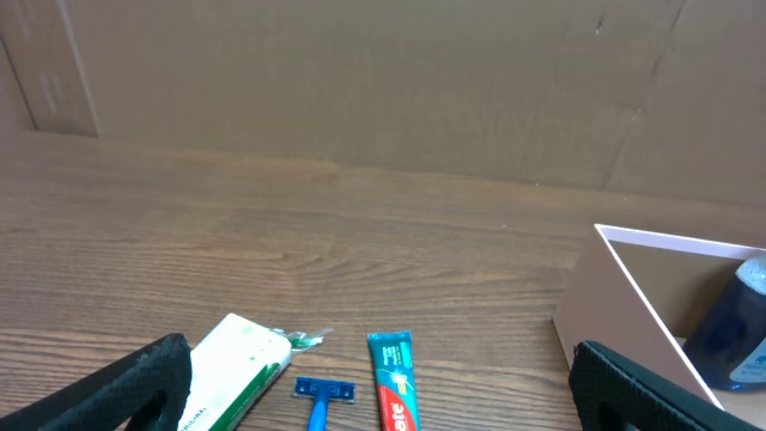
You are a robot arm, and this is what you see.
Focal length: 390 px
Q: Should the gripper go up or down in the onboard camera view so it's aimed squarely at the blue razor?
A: down
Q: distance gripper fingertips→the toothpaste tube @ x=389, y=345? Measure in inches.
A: around 8.4 inches
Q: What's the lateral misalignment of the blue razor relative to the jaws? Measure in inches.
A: left: 1.5 inches
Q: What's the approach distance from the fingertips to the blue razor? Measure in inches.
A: around 4.4 inches
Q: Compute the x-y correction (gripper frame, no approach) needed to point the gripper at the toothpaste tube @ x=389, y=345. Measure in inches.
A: right: 0.2 inches, then down: 5.8 inches
